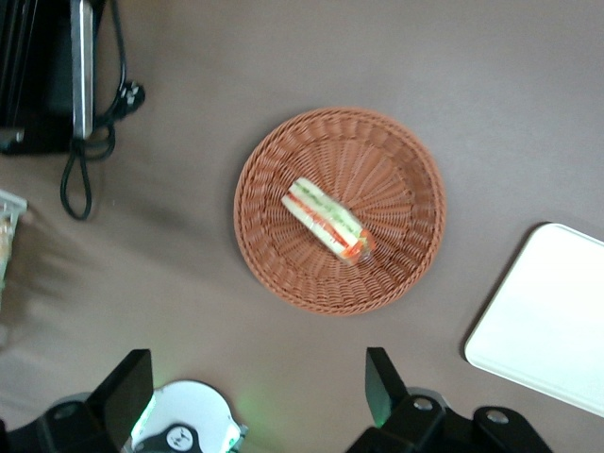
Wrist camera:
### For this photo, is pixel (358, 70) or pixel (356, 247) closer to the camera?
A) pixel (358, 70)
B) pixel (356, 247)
B

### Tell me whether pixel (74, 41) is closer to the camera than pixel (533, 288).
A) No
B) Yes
B

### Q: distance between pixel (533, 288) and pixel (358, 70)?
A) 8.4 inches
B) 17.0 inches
B

